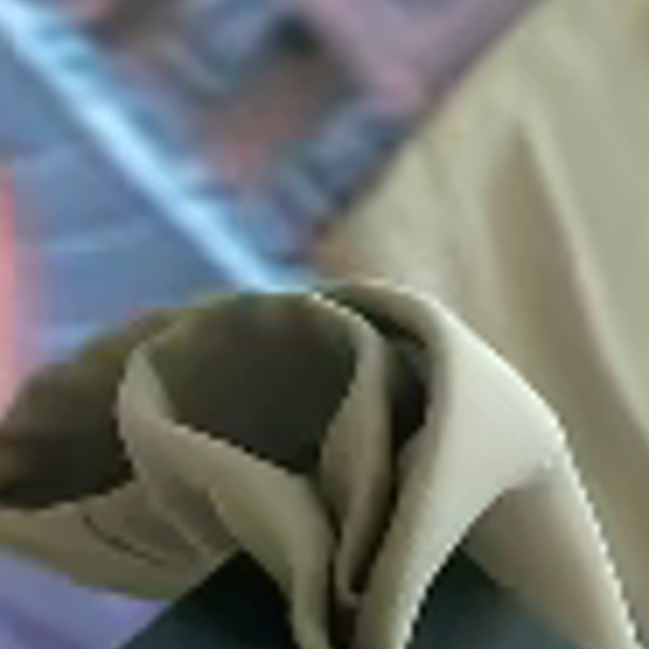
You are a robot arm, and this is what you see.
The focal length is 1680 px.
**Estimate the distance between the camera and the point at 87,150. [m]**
About 0.383 metres.

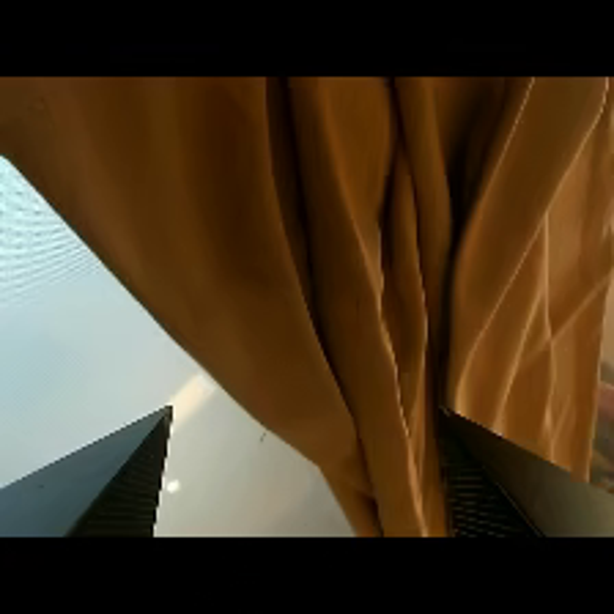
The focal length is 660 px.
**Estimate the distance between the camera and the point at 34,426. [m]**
About 0.166 metres.

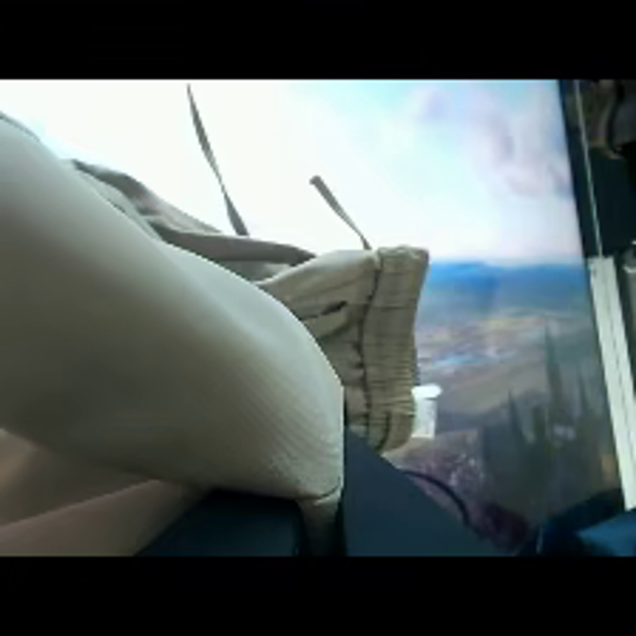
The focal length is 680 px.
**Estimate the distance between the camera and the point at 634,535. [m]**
About 0.881 metres.

